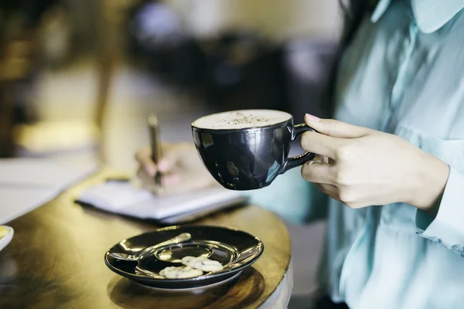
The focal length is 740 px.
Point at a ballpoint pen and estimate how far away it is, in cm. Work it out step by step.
Position in the image: (155, 147)
Endpoints: (152, 114), (159, 188)
Span in pixels = √((159 − 152)² + (188 − 114)²) = 74 px
Real span ≈ 10.5 cm
Depth = focal length × real span ÷ span in pixels = 740 × 10.5 ÷ 74 = 105.0 cm
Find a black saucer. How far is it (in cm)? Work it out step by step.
Position in the image: (171, 255)
Endpoints: (104, 261), (262, 247)
Span in pixels = √((262 − 104)² + (261 − 247)²) = 159 px
Real span ≈ 17.1 cm
Depth = focal length × real span ÷ span in pixels = 740 × 17.1 ÷ 159 = 79.6 cm
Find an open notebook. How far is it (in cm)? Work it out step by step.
Position in the image: (158, 205)
Endpoints: (78, 198), (242, 203)
Span in pixels = √((242 − 78)² + (203 − 198)²) = 164 px
Real span ≈ 22.1 cm
Depth = focal length × real span ÷ span in pixels = 740 × 22.1 ÷ 164 = 99.7 cm
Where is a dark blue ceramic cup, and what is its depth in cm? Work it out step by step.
Position in the image: (249, 150)
Endpoints: (198, 153), (312, 153)
Span in pixels = 312 − 198 = 114 px
Real span ≈ 12.0 cm
Depth = focal length × real span ÷ span in pixels = 740 × 12.0 ÷ 114 = 77.9 cm
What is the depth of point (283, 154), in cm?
79.0
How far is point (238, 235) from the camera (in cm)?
82.4
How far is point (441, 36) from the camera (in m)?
0.94
